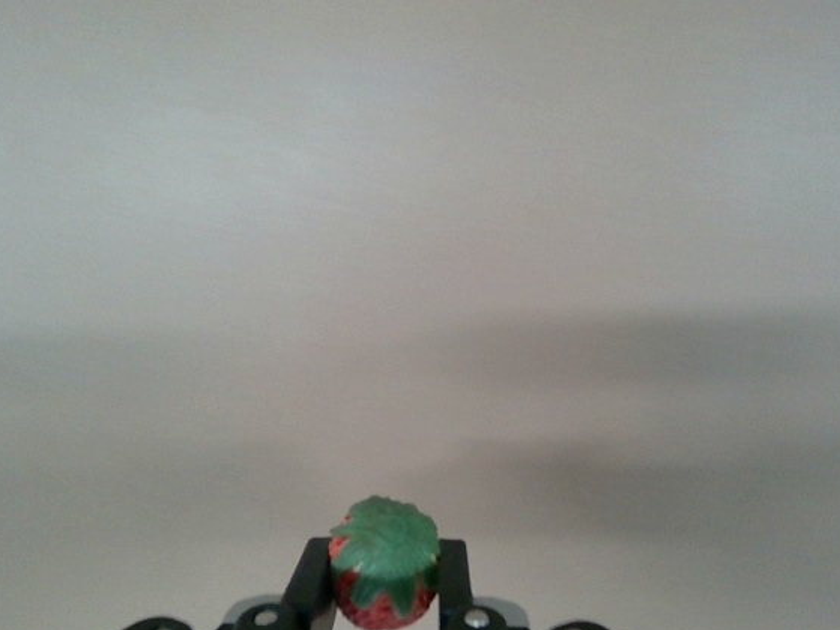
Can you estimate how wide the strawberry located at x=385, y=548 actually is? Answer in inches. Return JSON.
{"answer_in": 1.0}
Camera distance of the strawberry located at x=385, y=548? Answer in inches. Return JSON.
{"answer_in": 5.6}
